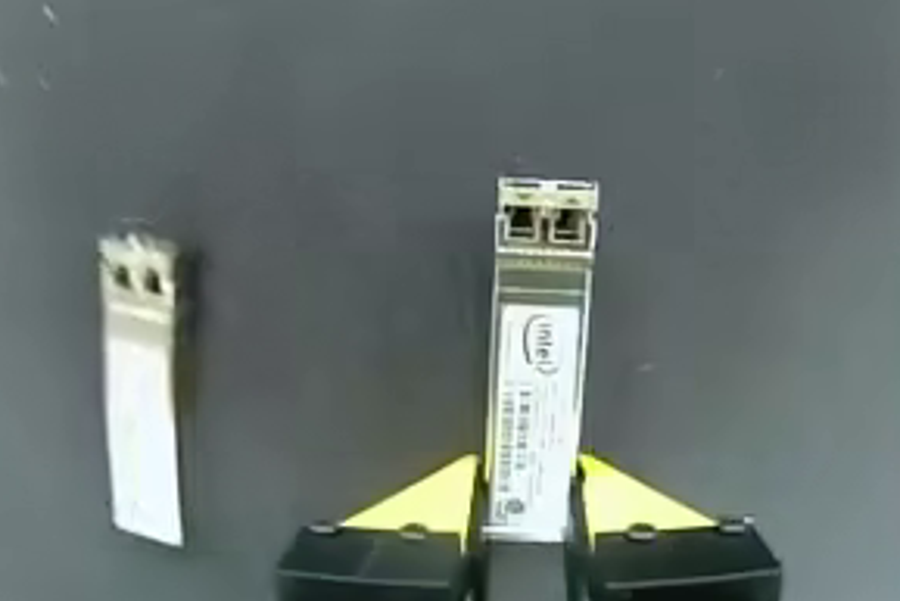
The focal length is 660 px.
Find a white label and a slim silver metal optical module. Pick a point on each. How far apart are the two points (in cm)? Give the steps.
White label: pixel (534, 434), depth: about 10.0 cm
Slim silver metal optical module: pixel (546, 219), depth: about 9.8 cm
Difference across the image: about 3.4 cm
Depth difference = 10.0 - 9.8 = 0.2 cm
Distance = sqrt(difference across the image^2 + depth difference^2) = sqrt(3.4^2 + 0.2^2) = 3.4 cm
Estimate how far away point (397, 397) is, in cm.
10.8
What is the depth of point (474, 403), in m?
0.11
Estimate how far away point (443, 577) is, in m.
0.08
